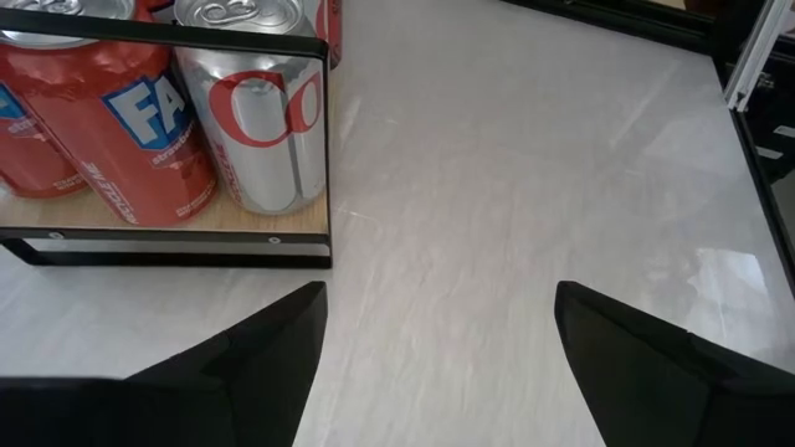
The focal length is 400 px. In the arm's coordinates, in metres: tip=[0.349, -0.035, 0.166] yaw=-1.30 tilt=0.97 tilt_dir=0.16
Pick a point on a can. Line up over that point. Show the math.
Can: pixel (92, 85)
Where the gripper would land: (376, 415)
Error right in the image ≈ -0.130 m
Error up in the image ≈ 0.089 m
Image right, in the arm's axes = (cos(yaw), sin(yaw)) = (cos(-1.30), sin(-1.30)) = (0.267, -0.964)
Image up, in the arm's axes = (-sin(yaw), cos(yaw)) = (0.964, 0.267)
Move = error right × image right + error up × image up = -0.130 × (0.267, -0.964) + 0.089 × (0.964, 0.267) = (0.051, 0.149) m
Goal = tip + move = (0.349, -0.035) + (0.051, 0.149) = (0.400, 0.114) m
Distance to move = √(0.051² + 0.149²) = 0.157 m
Already lined up (within 0.02 m)? 0.157 ≥ 0.02, so no
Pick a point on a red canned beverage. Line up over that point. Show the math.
Red canned beverage: pixel (40, 175)
Where the gripper would land: (376, 415)
Error right in the image ≈ -0.200 m
Error up in the image ≈ 0.105 m
Image right, in the arm's axes = (cos(yaw), sin(yaw)) = (cos(-1.30), sin(-1.30)) = (0.267, -0.964)
Image up, in the arm's axes = (-sin(yaw), cos(yaw)) = (0.964, 0.267)
Move = error right × image right + error up × image up = -0.200 × (0.267, -0.964) + 0.105 × (0.964, 0.267) = (0.048, 0.221) m
Goal = tip + move = (0.349, -0.035) + (0.048, 0.221) = (0.397, 0.186) m
Distance to move = √(0.048² + 0.221²) = 0.226 m
Already lined up (within 0.02 m)? 0.226 ≥ 0.02, so no
